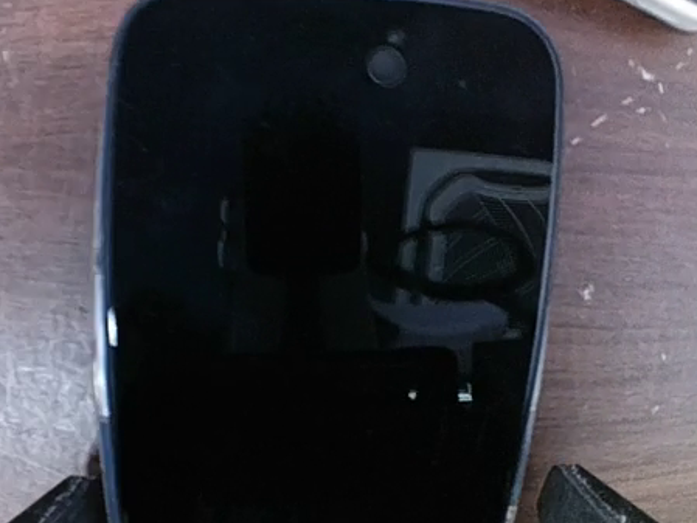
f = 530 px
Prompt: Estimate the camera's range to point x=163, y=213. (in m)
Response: 0.077 metres

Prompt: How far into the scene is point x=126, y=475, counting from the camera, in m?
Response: 0.082 metres

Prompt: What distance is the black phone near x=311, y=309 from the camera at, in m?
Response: 0.082 metres

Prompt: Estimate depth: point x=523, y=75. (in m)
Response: 0.081 metres

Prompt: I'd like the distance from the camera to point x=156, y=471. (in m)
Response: 0.082 metres

